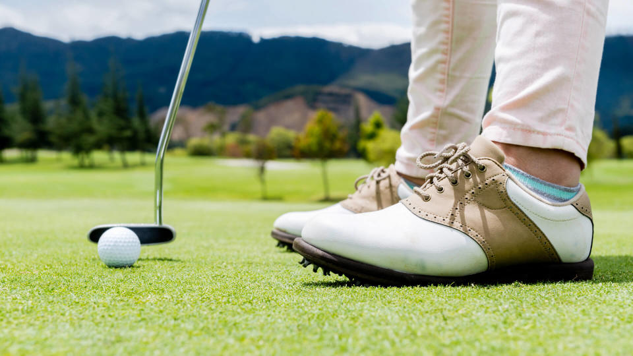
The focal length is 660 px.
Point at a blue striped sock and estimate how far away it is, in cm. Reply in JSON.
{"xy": [543, 186], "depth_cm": 56.7}
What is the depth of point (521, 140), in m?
0.560
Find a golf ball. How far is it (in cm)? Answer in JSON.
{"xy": [119, 247], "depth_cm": 71.6}
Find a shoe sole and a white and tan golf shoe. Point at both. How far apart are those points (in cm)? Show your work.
Shoe sole: pixel (403, 277), depth ≈ 56.7 cm
White and tan golf shoe: pixel (459, 229), depth ≈ 57.6 cm
Gap across the image ≈ 6.5 cm
Depth gap = 57.6 - 56.7 = 0.9 cm
Total distance = sqrt(gap across the image^2 + depth gap^2) = sqrt(6.5^2 + 0.9^2) = 6.6 cm
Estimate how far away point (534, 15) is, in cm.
55.2
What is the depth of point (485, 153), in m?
0.571
